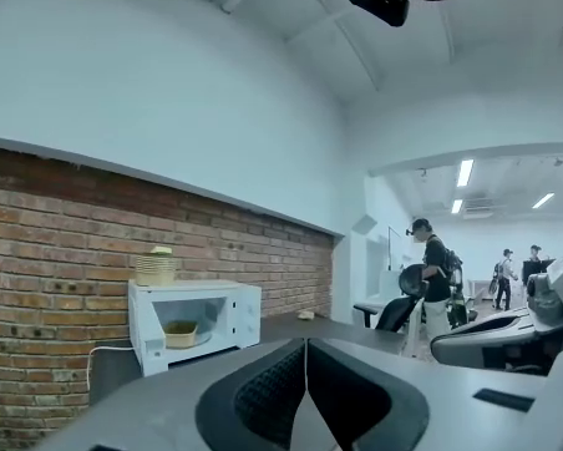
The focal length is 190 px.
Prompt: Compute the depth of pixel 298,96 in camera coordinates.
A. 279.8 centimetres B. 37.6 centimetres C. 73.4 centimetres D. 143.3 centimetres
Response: D.

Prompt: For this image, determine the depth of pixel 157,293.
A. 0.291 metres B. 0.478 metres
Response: B.

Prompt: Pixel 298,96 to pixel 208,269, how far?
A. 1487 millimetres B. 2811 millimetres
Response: A.

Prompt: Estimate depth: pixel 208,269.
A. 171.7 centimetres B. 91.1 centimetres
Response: B.

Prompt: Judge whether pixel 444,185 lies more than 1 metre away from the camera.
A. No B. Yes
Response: B.

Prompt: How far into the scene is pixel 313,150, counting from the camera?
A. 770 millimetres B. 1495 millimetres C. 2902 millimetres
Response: B.

